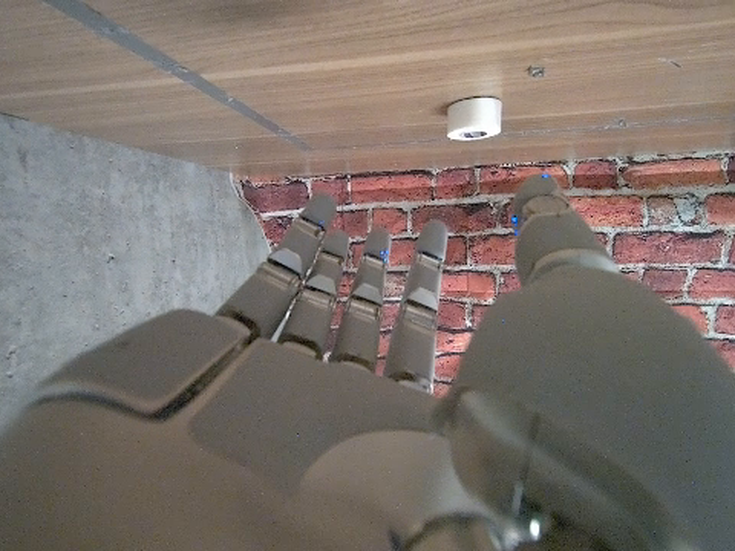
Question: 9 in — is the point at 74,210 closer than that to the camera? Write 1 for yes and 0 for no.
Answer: 0

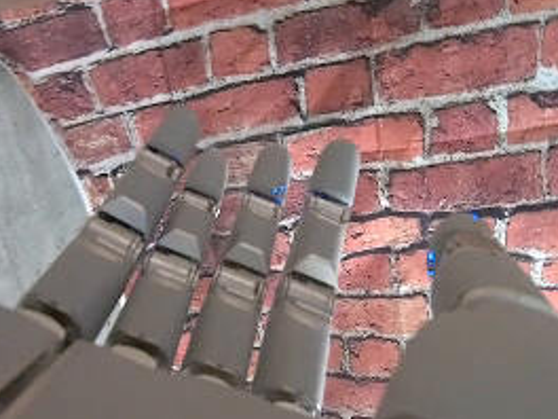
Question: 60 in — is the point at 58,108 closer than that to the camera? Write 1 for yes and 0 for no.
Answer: 1

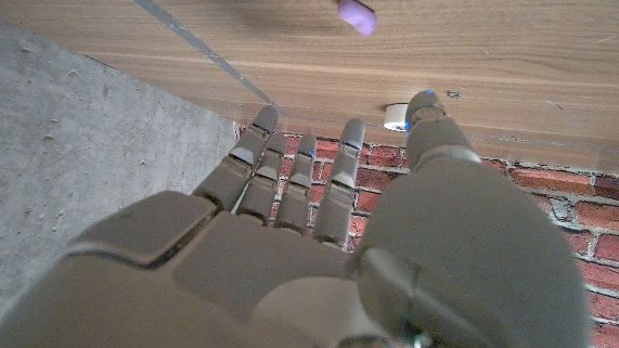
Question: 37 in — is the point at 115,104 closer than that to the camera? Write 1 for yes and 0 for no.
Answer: 1

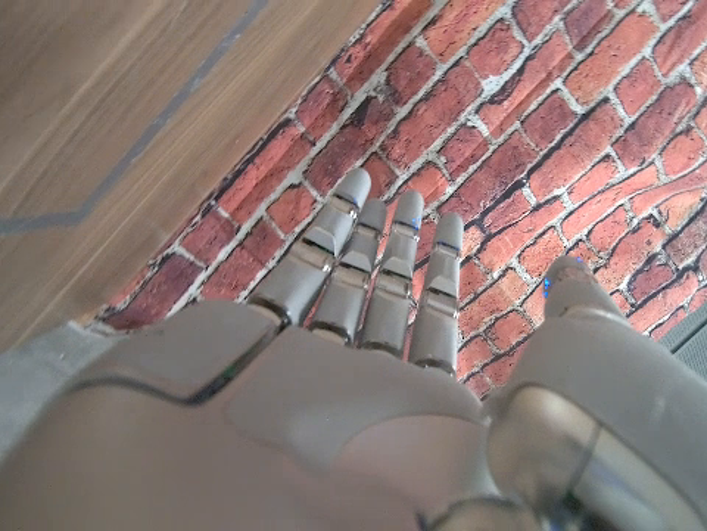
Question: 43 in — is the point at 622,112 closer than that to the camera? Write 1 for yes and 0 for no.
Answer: 1

